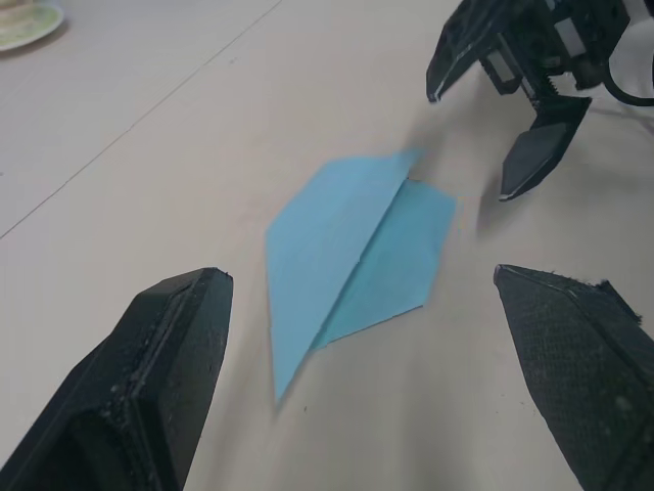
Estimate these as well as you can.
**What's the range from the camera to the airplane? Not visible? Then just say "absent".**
Roughly 8.2 inches from the viewpoint.

